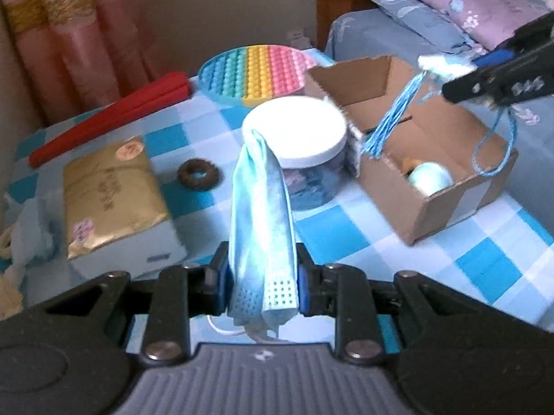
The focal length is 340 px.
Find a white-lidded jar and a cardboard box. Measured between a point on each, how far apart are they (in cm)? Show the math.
White-lidded jar: pixel (303, 131), depth: about 30.9 cm
Cardboard box: pixel (438, 131), depth: about 37.2 cm
Difference across the image: about 17.5 cm
Depth difference = 37.2 - 30.9 = 6.3 cm
Total distance = sqrt(difference across the image^2 + depth difference^2) = sqrt(17.5^2 + 6.3^2) = 18.6 cm
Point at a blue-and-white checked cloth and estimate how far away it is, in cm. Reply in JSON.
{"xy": [499, 257], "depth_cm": 25.9}
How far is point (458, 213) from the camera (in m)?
0.28
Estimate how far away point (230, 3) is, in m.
1.14
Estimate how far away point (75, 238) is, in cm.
24.4
